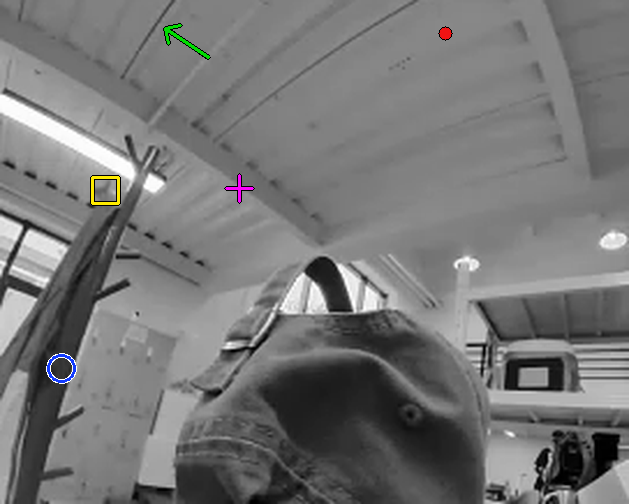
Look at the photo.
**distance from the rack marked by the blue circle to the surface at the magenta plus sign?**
Roughly 2.13 meters.

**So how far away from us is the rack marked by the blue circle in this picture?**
Roughly 0.55 meters.

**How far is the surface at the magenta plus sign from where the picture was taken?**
Roughly 2.56 meters.

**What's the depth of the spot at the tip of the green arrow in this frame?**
Roughly 1.71 meters.

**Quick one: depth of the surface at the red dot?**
Roughly 1.61 meters.

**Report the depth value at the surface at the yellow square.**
Roughly 2.43 meters.

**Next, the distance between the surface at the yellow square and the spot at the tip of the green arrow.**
Roughly 1.31 meters.

